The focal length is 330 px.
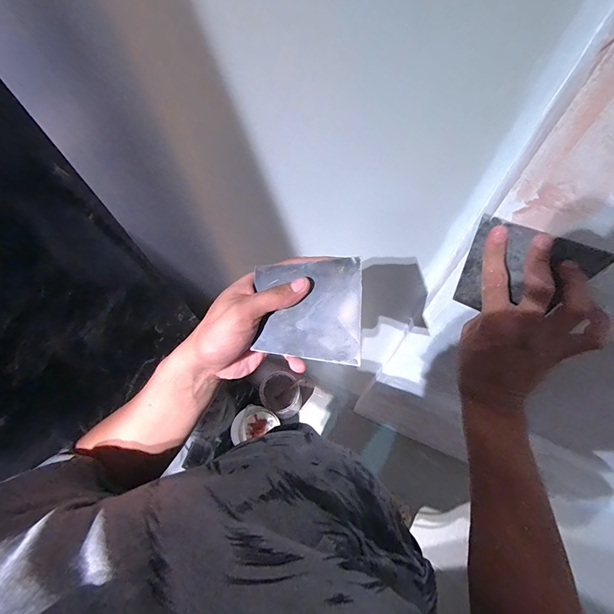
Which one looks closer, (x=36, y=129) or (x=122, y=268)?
(x=36, y=129)

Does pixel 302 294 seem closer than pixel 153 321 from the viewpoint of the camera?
Yes

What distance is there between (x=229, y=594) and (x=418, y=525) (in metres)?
1.33

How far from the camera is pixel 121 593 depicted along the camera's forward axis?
0.19 m

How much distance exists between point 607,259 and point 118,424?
1.607 ft

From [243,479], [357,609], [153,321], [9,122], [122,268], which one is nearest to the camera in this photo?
[357,609]

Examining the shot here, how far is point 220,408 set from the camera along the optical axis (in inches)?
44.77

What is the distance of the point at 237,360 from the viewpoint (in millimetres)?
311

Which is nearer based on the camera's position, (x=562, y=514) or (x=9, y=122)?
(x=9, y=122)

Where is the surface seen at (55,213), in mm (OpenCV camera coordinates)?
(-275, -103, 358)

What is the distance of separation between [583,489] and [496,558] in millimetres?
1015

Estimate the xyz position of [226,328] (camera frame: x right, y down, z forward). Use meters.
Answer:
(-0.069, 0.019, 0.278)

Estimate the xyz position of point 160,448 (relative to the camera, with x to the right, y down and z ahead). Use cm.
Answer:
(-15.7, 15.1, 35.0)

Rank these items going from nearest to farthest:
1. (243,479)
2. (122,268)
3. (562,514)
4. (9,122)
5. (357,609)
1. (357,609)
2. (9,122)
3. (243,479)
4. (122,268)
5. (562,514)

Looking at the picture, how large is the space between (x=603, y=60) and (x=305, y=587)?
37.1 cm

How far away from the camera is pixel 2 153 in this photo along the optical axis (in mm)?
277

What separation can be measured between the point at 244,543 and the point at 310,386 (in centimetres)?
124.3

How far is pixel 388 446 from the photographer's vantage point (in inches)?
54.14

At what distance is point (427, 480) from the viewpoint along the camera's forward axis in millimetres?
1288

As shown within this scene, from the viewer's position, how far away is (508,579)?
29.2cm

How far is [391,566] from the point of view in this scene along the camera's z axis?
32.6 cm

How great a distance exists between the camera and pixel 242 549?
9.86 inches

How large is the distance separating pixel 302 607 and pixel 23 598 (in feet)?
0.52
